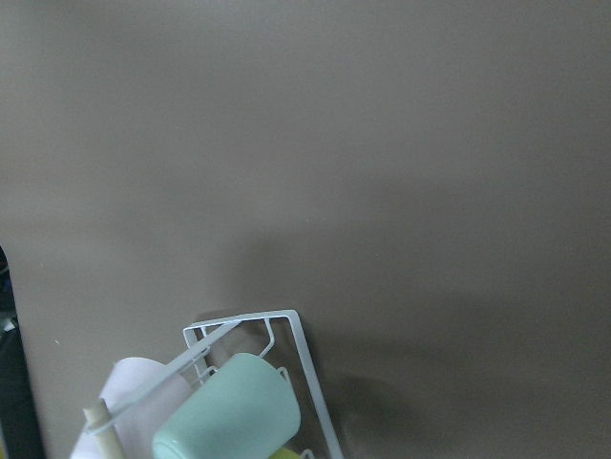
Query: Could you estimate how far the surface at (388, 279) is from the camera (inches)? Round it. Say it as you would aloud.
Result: fourteen inches
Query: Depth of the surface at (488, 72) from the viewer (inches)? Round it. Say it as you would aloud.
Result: twelve inches
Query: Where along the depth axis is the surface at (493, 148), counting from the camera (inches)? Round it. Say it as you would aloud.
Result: twelve inches
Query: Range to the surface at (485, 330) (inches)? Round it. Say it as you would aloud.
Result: thirteen inches
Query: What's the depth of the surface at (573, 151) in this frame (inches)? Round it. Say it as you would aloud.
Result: eleven inches
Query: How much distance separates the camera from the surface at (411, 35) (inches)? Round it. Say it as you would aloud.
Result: twelve inches
